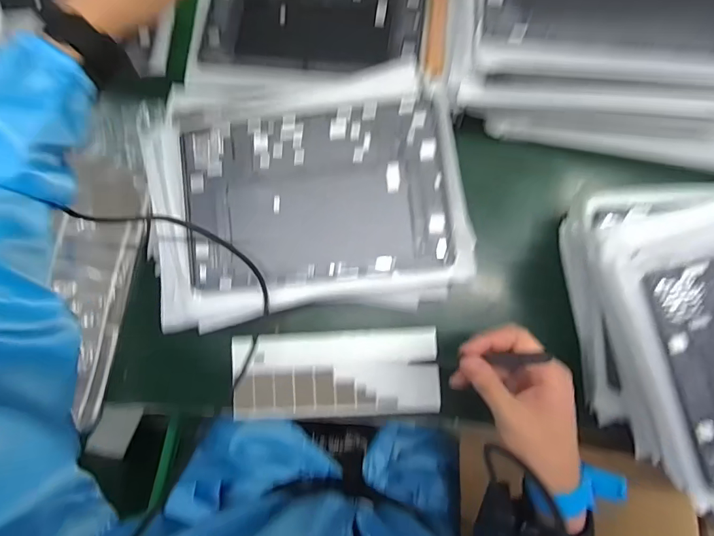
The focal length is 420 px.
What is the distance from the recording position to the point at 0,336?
28.3 centimetres

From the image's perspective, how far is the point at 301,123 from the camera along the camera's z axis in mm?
417

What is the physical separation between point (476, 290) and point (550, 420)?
0.523 feet

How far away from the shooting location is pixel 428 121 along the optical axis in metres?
0.415

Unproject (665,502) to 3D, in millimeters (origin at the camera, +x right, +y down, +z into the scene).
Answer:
(271, 207, 396)

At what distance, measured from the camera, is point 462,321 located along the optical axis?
46.1 centimetres

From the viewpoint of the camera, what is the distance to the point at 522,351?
1.140ft

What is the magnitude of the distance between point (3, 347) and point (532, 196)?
1.627 feet

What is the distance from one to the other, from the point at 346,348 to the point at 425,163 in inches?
8.22

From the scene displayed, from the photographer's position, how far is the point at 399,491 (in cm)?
54.6

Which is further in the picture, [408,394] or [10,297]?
[408,394]

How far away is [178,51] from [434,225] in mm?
361

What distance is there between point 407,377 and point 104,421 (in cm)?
74.9

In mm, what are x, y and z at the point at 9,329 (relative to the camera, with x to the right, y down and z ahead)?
(-249, 44, 288)

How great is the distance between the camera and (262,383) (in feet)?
1.486

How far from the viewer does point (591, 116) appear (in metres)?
0.426

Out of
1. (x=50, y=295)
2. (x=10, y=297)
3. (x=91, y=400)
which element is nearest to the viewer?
(x=10, y=297)

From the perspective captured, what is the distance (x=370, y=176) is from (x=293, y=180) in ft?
0.249

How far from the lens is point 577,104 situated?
416mm

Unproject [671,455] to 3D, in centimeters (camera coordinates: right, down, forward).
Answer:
(24.2, 14.4, 34.5)

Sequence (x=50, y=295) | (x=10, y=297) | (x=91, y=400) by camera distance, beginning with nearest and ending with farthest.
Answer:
1. (x=10, y=297)
2. (x=50, y=295)
3. (x=91, y=400)

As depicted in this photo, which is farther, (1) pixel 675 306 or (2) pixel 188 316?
(2) pixel 188 316

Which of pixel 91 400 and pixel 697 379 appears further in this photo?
pixel 91 400
